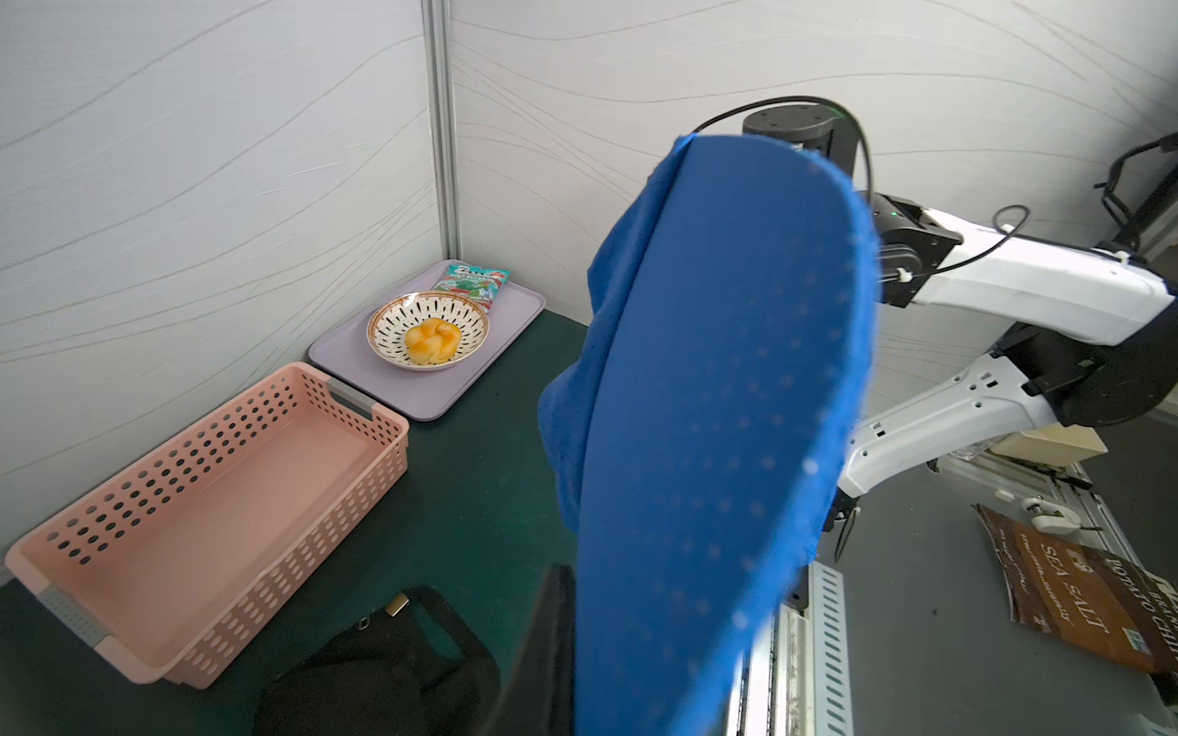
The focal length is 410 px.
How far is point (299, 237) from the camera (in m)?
0.603
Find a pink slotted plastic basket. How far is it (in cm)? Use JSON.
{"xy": [209, 497], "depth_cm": 49.3}
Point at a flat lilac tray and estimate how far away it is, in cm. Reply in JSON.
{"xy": [440, 397], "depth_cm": 64.8}
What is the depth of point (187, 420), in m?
0.547
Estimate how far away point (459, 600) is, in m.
0.463
